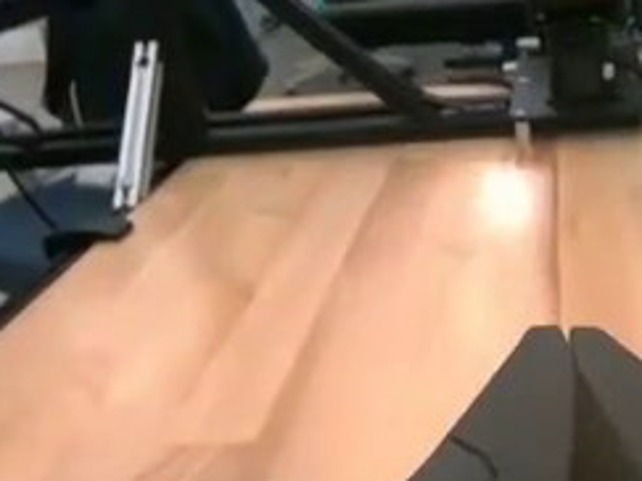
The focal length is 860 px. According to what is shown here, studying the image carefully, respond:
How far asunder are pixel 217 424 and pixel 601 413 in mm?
358

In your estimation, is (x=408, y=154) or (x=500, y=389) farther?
(x=408, y=154)

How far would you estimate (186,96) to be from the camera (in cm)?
80.2

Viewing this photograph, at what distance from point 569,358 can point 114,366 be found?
0.427 metres

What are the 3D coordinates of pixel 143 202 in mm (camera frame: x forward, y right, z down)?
(734, -138, -32)

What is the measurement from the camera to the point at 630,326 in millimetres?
426

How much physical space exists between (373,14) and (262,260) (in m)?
0.238

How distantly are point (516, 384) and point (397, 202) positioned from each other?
559 mm

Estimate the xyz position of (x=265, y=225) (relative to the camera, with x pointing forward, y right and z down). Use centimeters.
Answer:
(64.0, -3.6, -1.1)

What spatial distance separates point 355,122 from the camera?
79.3cm

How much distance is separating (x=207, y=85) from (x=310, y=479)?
0.609 metres

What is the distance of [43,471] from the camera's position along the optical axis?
416mm

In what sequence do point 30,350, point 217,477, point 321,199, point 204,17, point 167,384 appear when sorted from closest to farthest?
point 217,477, point 167,384, point 30,350, point 321,199, point 204,17

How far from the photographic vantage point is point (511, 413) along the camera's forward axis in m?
0.077

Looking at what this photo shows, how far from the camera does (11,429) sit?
454 millimetres

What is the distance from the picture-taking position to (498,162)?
681 mm

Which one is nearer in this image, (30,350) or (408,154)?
(30,350)

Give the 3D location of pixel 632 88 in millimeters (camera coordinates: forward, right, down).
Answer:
(703, 269, -132)

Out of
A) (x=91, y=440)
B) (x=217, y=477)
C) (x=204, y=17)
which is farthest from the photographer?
(x=204, y=17)

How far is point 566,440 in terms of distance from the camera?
0.236ft

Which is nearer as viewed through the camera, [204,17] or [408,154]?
[408,154]

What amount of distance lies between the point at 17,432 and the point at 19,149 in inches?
19.01

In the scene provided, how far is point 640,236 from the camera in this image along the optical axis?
519 millimetres
